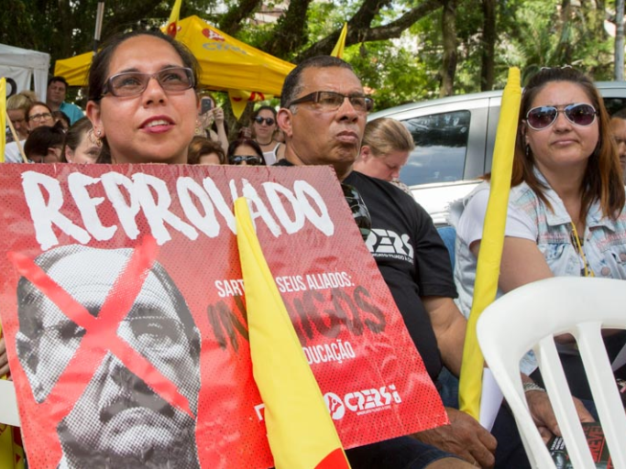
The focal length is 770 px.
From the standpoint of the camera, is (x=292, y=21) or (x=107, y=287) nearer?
(x=107, y=287)

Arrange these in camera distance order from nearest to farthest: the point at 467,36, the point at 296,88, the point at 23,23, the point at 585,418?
the point at 585,418, the point at 296,88, the point at 23,23, the point at 467,36

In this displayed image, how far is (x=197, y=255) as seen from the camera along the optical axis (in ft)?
5.24

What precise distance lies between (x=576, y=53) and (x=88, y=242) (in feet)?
93.2

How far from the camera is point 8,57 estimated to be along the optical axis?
8612 mm

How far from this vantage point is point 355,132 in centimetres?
268

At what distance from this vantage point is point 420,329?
2.34 meters

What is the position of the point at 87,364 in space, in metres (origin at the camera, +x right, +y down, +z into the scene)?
(-0.40, 0.23, 1.39)

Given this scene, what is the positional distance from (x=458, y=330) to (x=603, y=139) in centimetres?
114

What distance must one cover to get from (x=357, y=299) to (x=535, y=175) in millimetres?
1493

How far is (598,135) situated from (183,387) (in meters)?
2.18

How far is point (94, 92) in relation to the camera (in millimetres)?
2140

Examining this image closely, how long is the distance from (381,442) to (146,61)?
3.83 feet

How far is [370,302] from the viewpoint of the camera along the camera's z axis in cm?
178

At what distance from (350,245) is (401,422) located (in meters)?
0.44

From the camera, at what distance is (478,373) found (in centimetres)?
200

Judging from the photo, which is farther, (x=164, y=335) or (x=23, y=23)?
(x=23, y=23)

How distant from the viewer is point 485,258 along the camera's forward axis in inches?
79.8

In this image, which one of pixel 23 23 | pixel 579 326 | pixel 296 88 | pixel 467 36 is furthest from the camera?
pixel 467 36

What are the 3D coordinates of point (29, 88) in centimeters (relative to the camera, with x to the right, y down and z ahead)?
(-330, -170, 902)

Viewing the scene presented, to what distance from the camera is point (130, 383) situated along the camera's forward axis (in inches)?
55.2

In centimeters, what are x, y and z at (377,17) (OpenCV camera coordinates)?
(145, -491, 1748)
